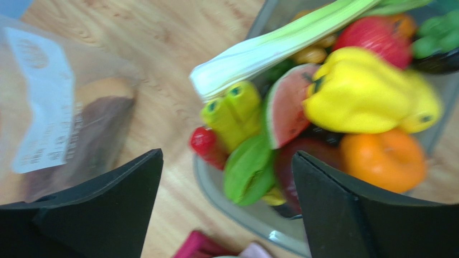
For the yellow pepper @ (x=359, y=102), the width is 0.09 m.
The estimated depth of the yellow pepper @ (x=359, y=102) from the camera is 0.21 m.
